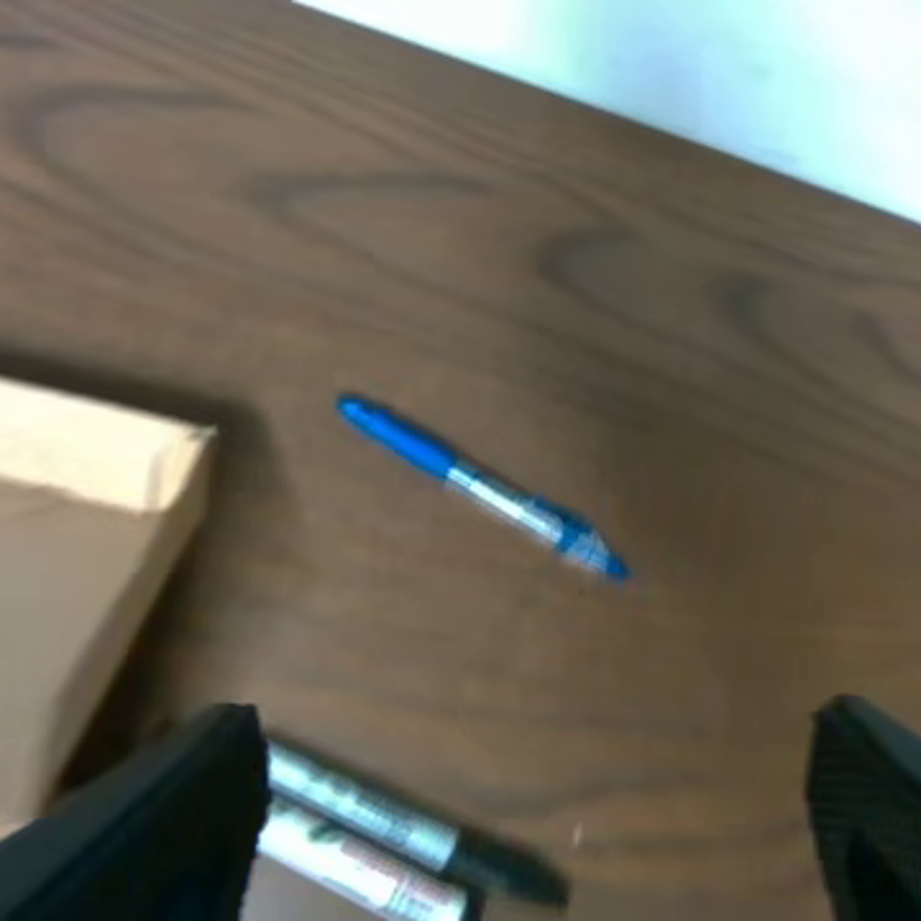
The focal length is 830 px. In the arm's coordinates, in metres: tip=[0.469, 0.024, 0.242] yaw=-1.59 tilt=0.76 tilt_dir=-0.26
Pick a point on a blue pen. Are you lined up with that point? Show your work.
Blue pen: pixel (564, 528)
Going straight down, the gripper lands at: (391, 730)
Error right in the image ≈ 0.069 m
Error up in the image ≈ 0.084 m
Image right, in the arm's axes = (cos(yaw), sin(yaw)) = (cos(-1.59), sin(-1.59)) = (-0.019, -1.000)
Image up, in the arm's axes = (-sin(yaw), cos(yaw)) = (1.000, -0.019)
Move = error right × image right + error up × image up = 0.069 × (-0.019, -1.000) + 0.084 × (1.000, -0.019) = (0.083, -0.071) m
Goal = tip + move = (0.469, 0.024) + (0.083, -0.071) = (0.552, -0.047) m
Distance to move = √(0.083² + (-0.071)²) = 0.109 m
Lined up (within 0.02 m)? 0.109 ≥ 0.02, so no
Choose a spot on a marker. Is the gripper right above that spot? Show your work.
Marker: pixel (454, 853)
Going straight down, the gripper lands at: (391, 730)
Error right in the image ≈ 0.026 m
Error up in the image ≈ -0.044 m
Image right, in the arm's axes = (cos(yaw), sin(yaw)) = (cos(-1.59), sin(-1.59)) = (-0.019, -1.000)
Image up, in the arm's axes = (-sin(yaw), cos(yaw)) = (1.000, -0.019)
Move = error right × image right + error up × image up = 0.026 × (-0.019, -1.000) + (-0.044) × (1.000, -0.019) = (-0.044, -0.025) m
Goal = tip + move = (0.469, 0.024) + (-0.044, -0.025) = (0.425, -0.001) m
Distance to move = √((-0.044)² + (-0.025)²) = 0.051 m
Lined up (within 0.02 m)? 0.051 ≥ 0.02, so no
